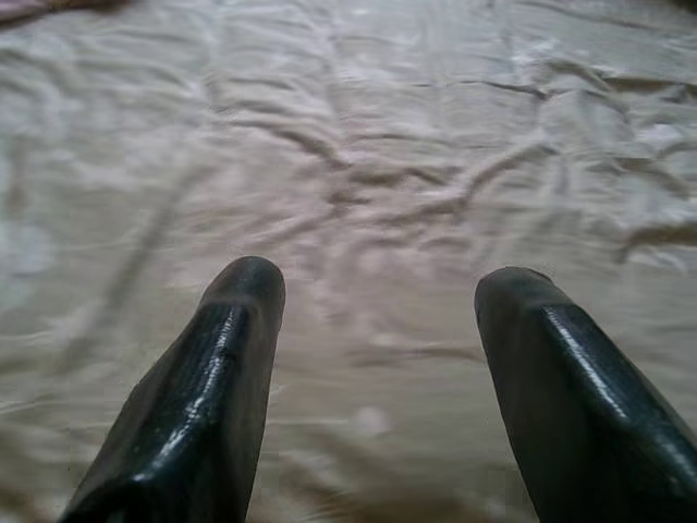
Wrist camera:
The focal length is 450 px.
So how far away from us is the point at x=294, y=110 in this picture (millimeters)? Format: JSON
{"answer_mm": 496}

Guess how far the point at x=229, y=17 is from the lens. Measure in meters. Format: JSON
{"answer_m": 0.587}

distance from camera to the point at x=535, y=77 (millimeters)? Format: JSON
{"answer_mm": 625}

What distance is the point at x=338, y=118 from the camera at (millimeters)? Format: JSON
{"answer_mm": 501}

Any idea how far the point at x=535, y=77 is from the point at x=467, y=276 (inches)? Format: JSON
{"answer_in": 15.5}

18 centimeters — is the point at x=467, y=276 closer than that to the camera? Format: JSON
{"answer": false}

